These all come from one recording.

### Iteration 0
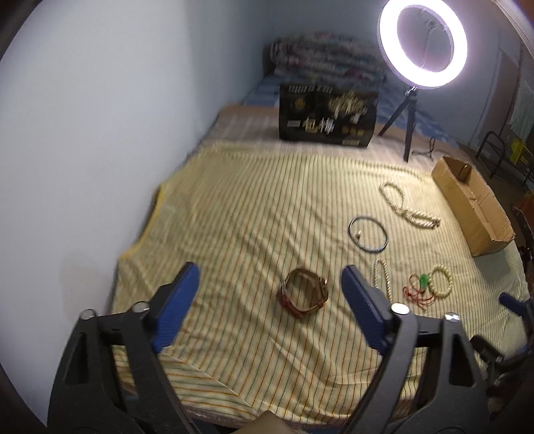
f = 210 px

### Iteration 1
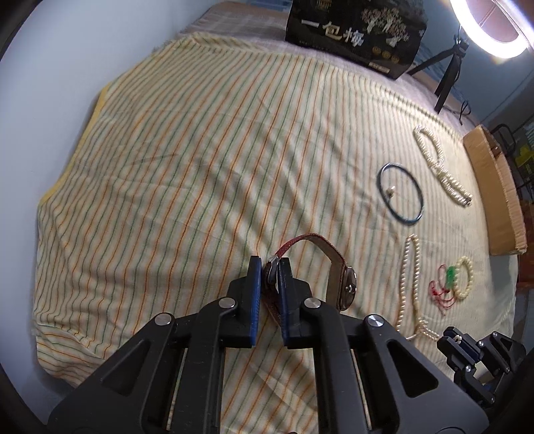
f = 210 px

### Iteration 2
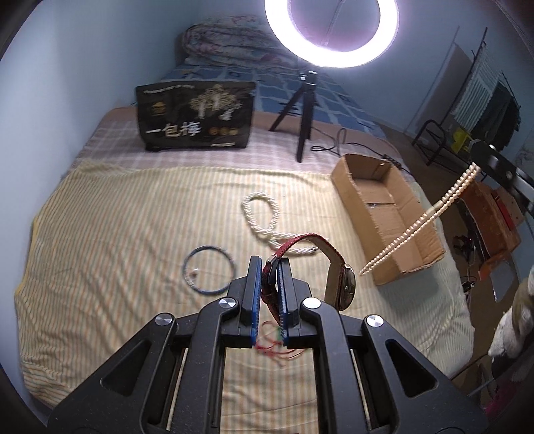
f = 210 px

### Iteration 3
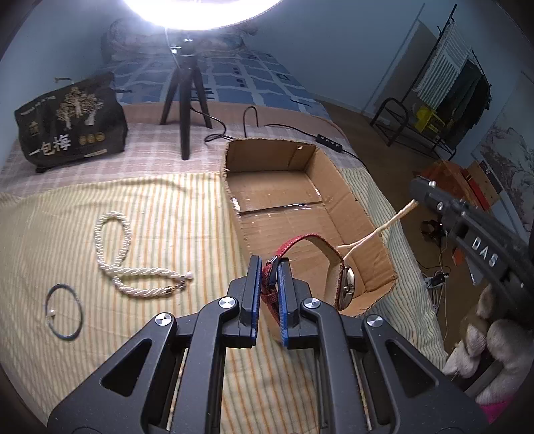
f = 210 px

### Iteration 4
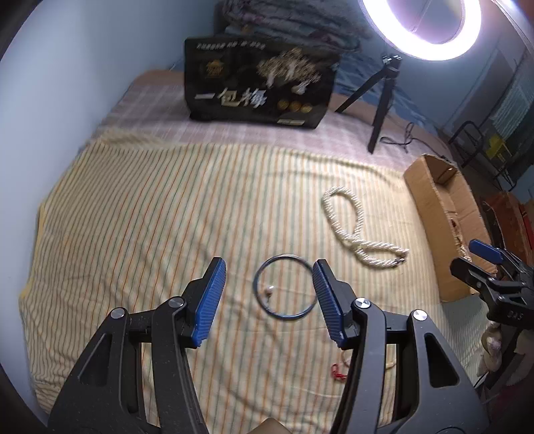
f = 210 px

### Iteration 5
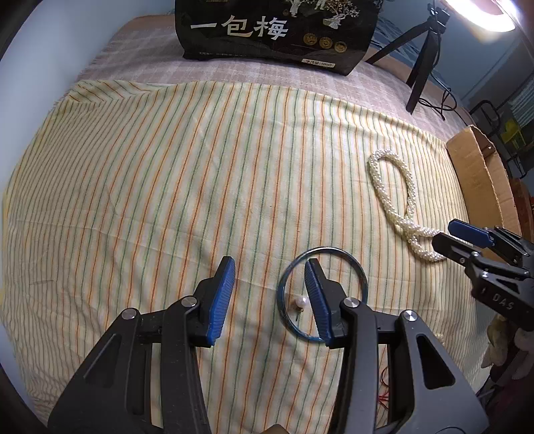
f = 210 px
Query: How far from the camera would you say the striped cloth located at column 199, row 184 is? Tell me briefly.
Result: I'd say 0.144 meters.
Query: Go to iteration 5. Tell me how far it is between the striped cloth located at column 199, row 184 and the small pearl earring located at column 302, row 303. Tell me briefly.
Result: My estimate is 0.111 meters.
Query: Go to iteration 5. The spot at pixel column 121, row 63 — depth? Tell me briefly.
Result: The camera is 0.180 meters from the spot at pixel column 121, row 63.
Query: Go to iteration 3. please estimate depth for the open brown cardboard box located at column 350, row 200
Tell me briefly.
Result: Roughly 0.291 meters.
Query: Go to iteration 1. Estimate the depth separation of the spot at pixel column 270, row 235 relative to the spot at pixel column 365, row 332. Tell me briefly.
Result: About 0.092 meters further away.
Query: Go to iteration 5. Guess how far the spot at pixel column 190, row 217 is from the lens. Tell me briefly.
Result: Roughly 0.135 meters.
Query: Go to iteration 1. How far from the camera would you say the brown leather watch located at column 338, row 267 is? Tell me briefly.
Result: It's 0.132 meters away.
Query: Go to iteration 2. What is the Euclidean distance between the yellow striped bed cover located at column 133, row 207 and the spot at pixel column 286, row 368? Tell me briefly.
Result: About 0.329 meters.
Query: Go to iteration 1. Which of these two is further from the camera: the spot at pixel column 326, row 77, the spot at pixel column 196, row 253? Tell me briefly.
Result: The spot at pixel column 326, row 77 is further away.
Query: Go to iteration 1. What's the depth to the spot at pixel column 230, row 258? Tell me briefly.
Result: Roughly 0.145 meters.
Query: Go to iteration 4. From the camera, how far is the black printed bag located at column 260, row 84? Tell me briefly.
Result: Approximately 0.274 meters.
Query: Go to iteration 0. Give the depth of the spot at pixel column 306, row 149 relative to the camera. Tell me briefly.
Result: About 0.458 meters.
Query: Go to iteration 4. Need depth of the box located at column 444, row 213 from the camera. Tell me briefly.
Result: 0.228 meters from the camera.
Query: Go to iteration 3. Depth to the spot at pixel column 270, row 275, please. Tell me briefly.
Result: Close to 0.115 meters.
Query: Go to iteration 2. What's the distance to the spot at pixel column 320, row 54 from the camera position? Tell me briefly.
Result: About 0.301 meters.
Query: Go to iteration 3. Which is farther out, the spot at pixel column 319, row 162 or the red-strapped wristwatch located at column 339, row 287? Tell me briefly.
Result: The spot at pixel column 319, row 162 lies farther out.
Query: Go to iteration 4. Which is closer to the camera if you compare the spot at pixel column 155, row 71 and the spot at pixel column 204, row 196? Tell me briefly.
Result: The spot at pixel column 204, row 196, it seems.
